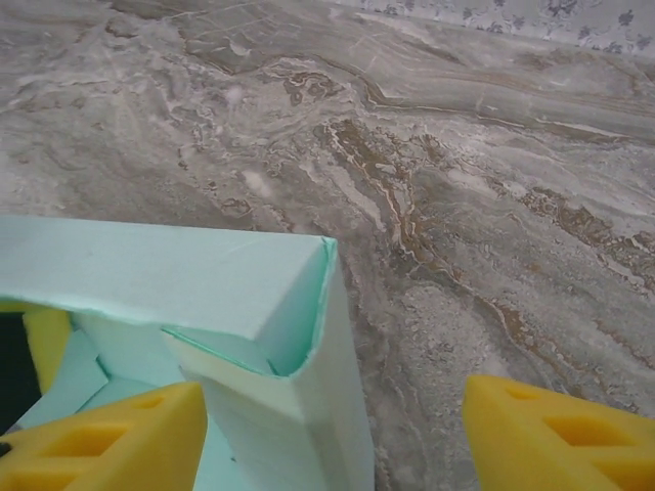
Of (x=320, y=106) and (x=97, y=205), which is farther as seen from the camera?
(x=320, y=106)

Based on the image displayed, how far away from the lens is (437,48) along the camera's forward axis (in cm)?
38.3

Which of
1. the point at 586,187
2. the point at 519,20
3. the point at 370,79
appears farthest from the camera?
the point at 519,20

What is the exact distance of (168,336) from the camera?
0.090 meters

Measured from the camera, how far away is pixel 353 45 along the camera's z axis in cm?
39.1

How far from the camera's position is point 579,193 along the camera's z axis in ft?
0.925

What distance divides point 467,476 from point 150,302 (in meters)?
0.177

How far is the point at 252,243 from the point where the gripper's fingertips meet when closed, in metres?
0.043

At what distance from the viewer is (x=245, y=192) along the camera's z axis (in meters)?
0.294

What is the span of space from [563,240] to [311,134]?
0.200 metres

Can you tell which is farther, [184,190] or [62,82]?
[62,82]

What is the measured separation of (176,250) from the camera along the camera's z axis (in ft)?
0.348

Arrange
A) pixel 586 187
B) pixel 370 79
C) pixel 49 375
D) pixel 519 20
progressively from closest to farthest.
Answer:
1. pixel 49 375
2. pixel 586 187
3. pixel 370 79
4. pixel 519 20

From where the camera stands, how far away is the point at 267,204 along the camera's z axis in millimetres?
288

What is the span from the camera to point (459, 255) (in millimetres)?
259

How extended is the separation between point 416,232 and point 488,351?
88 mm

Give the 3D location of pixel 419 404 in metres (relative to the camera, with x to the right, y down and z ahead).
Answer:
(0.048, 0.084, 0.211)

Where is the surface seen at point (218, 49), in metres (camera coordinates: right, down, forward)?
(-0.110, -0.196, 0.396)

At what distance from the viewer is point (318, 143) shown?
31.9cm

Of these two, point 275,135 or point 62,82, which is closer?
point 275,135

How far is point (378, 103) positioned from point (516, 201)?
14.2cm

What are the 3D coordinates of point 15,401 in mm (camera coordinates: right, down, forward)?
(-115, 57, 146)

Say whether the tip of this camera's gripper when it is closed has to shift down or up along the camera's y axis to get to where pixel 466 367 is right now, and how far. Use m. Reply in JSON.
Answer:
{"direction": "down", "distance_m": 0.032}

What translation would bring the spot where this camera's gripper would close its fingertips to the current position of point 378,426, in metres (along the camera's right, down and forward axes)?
(0.024, 0.058, 0.113)

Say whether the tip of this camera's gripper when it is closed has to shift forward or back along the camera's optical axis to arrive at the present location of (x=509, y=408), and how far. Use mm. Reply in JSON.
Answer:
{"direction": "back", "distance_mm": 21}

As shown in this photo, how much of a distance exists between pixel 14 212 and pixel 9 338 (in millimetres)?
201

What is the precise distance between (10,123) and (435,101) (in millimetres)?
371
